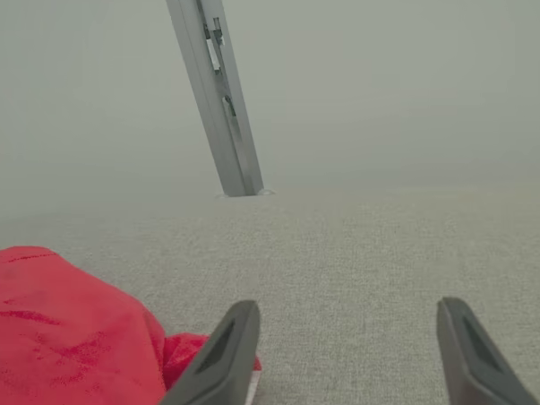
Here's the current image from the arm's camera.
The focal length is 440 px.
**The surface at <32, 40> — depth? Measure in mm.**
751 millimetres

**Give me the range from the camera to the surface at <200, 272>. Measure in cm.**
33.1 centimetres

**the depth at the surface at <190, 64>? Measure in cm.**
71.2 centimetres

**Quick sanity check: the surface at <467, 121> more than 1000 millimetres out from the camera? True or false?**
false

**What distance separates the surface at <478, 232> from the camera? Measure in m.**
0.319 metres

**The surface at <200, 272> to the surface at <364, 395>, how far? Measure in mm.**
167 millimetres

